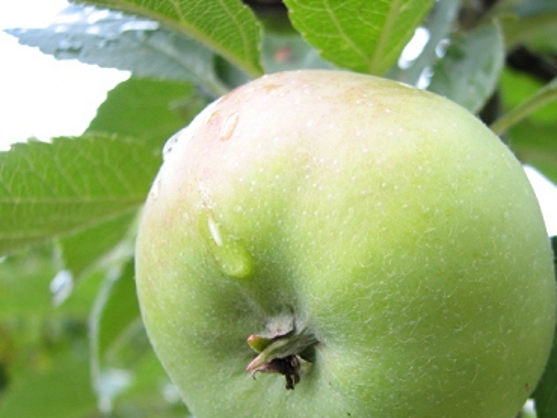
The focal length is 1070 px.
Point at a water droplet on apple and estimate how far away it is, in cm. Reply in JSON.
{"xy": [228, 251], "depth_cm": 17.4}
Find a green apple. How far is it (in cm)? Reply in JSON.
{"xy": [344, 276], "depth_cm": 16.9}
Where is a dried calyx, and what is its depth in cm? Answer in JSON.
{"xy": [281, 350], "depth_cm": 18.0}
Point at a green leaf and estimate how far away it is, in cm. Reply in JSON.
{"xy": [123, 46], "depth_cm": 24.3}
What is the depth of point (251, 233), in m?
0.173
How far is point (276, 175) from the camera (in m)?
0.172
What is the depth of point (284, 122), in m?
0.177
